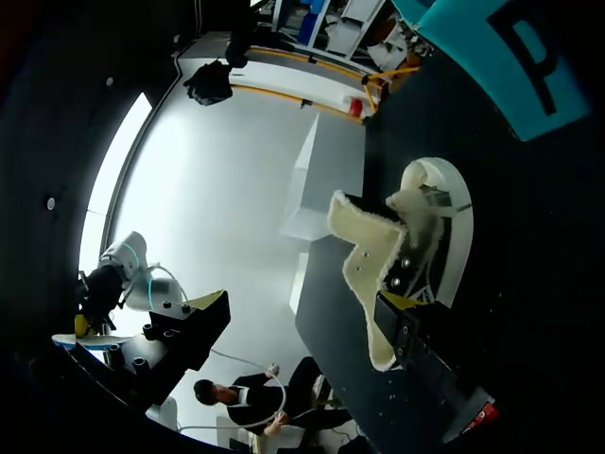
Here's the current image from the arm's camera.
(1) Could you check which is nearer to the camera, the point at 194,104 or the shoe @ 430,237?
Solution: Pretty sure it's the shoe @ 430,237.
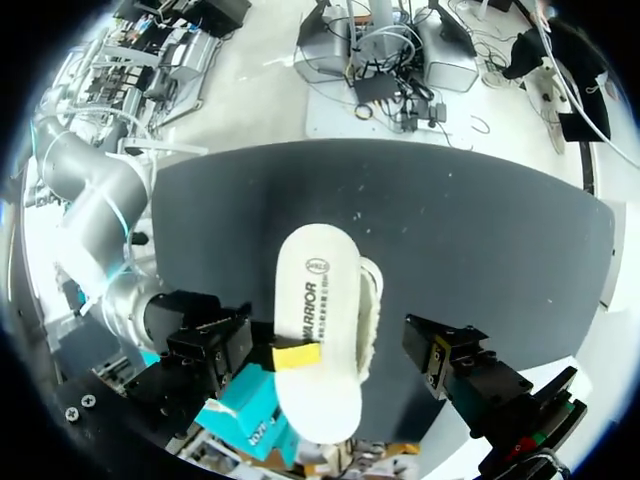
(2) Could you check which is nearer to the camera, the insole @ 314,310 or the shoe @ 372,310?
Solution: Pretty sure it's the insole.
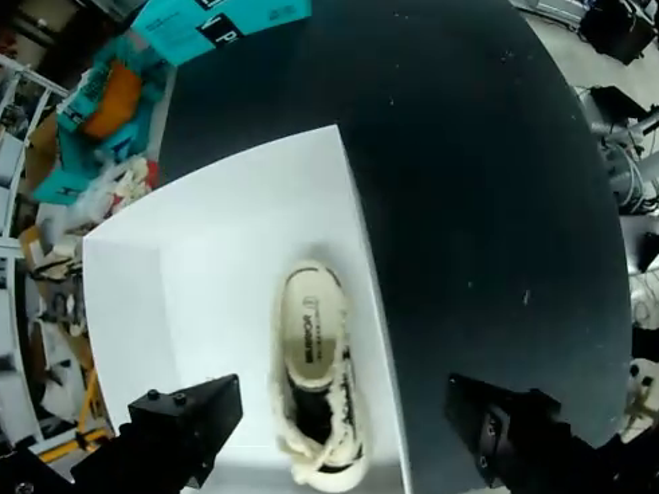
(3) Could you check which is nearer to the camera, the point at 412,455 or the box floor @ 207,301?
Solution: Pretty sure it's the point at 412,455.
